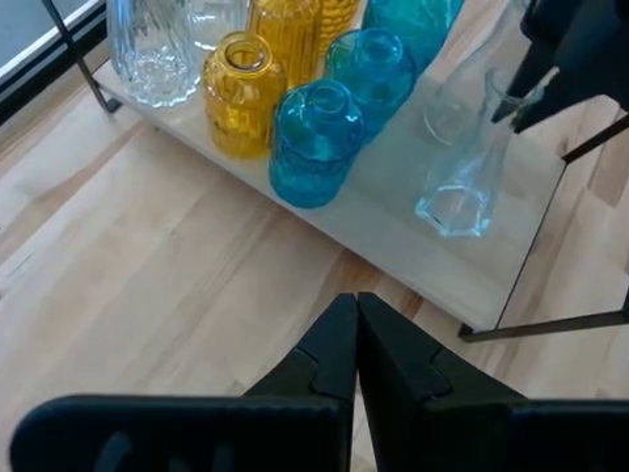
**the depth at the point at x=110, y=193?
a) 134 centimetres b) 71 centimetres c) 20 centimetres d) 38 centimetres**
d) 38 centimetres

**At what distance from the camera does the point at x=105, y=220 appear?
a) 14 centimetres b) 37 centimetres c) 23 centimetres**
b) 37 centimetres

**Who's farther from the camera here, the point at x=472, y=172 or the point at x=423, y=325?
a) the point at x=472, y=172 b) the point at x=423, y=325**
b) the point at x=423, y=325

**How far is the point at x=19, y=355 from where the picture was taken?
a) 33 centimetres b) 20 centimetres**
a) 33 centimetres

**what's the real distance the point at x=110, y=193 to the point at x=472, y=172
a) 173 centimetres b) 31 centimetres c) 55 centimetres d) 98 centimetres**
b) 31 centimetres

